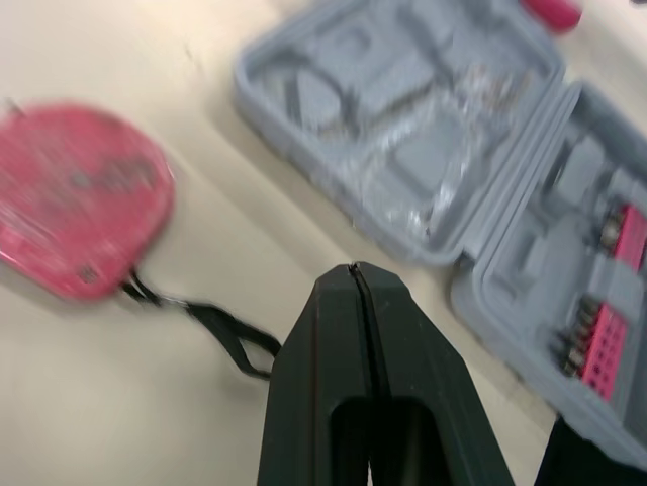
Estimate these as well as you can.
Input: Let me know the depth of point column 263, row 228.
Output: 0.155 metres
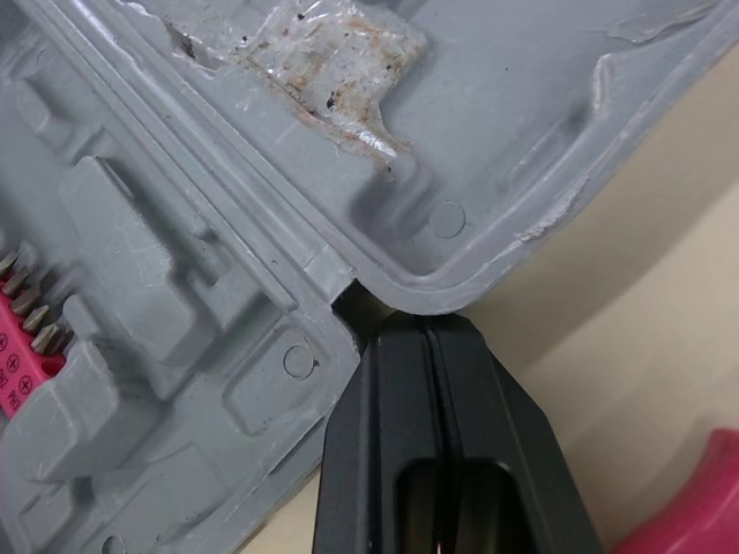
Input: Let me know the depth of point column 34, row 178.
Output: 0.140 metres
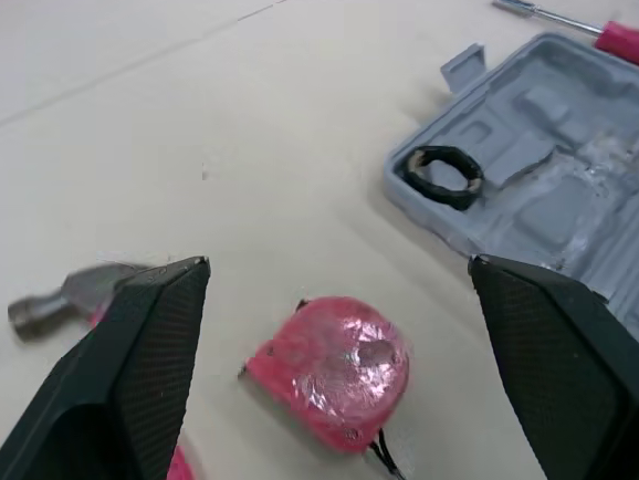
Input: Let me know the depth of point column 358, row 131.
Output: 0.275 metres
